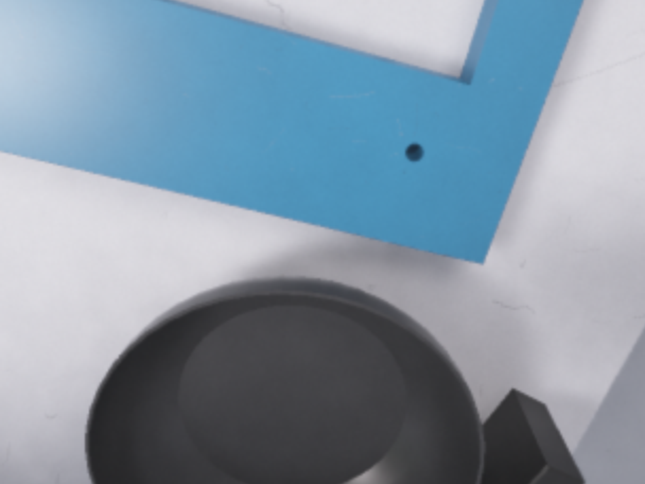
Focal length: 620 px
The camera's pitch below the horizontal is 68 deg.
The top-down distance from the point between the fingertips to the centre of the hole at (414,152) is 4.2 cm.
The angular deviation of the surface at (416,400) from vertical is 58 deg.
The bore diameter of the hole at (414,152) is 0.5 cm.
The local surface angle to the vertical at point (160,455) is 49 deg.
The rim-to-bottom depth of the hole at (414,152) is 1.0 cm.
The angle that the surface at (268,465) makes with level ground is 0 deg.
